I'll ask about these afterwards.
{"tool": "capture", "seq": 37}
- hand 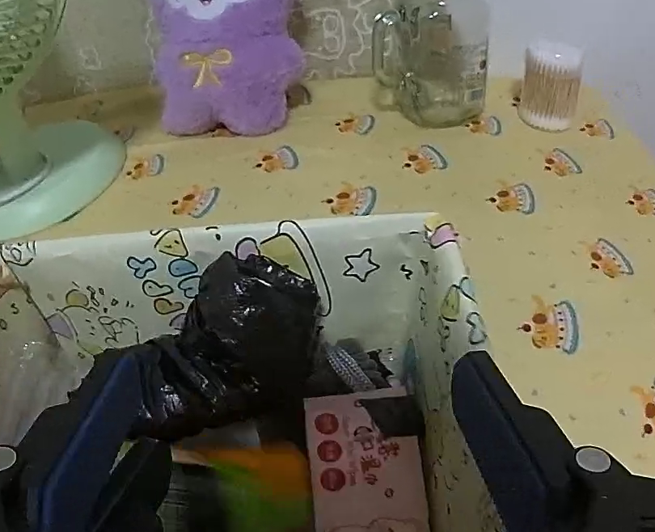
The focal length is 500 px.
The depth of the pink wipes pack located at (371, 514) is 15 centimeters.
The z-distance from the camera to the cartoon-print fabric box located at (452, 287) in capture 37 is 16 centimeters.
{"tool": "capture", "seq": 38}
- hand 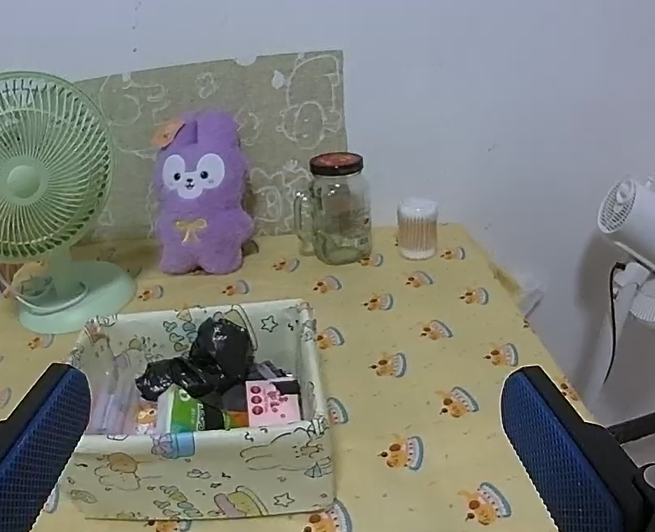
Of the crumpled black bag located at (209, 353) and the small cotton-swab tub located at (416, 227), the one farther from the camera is the small cotton-swab tub.
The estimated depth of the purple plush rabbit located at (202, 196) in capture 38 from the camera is 64 centimeters.
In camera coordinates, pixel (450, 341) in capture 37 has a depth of 15 centimeters.
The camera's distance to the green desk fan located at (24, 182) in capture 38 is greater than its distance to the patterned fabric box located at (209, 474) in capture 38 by 13 centimeters.
